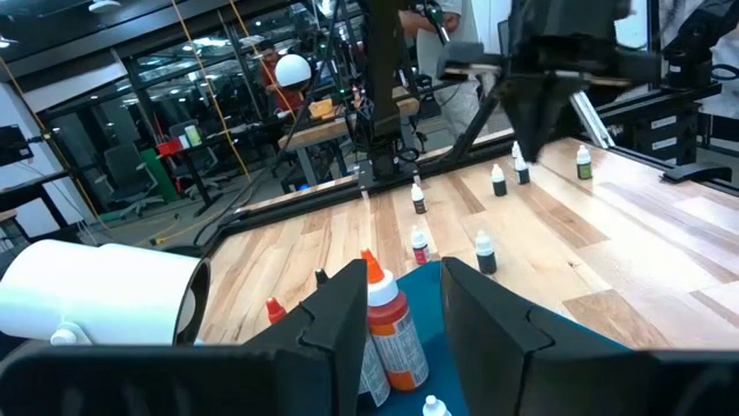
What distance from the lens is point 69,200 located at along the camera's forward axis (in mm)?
3562

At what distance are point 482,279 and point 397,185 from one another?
0.67m

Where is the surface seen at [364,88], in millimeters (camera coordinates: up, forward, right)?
(220, 668, -15)

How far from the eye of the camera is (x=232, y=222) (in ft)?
2.63

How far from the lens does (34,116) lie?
390.3 centimetres

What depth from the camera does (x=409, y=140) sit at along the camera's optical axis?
0.77m

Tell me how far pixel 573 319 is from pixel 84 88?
200.86 inches

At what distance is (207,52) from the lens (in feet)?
12.82

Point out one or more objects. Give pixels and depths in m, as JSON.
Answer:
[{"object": "orange-capped bottle", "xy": [390, 329], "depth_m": 0.277}]

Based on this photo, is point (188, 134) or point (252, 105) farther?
point (252, 105)

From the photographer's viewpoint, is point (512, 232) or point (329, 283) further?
point (512, 232)

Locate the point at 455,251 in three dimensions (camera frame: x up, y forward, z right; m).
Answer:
(-0.051, 0.474, 0.105)

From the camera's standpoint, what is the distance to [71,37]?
3.82m

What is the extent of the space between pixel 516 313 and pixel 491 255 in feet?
1.14

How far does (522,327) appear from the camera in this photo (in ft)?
0.21

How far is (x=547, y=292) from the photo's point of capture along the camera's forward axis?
0.35 meters

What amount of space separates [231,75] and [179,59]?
57.7 cm

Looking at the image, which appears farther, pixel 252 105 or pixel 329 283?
pixel 252 105
